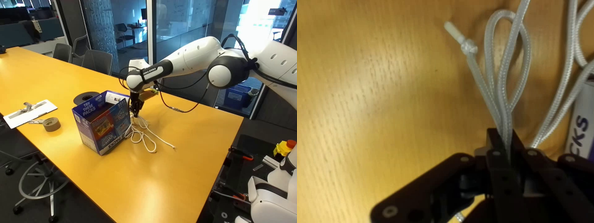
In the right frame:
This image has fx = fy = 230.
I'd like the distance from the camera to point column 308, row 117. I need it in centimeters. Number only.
19.6

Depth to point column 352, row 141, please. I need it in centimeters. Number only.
20.5

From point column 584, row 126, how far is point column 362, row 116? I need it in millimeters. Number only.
191

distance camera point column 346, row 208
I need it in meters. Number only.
0.227

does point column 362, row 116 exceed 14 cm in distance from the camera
Yes.

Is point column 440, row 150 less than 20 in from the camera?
Yes.

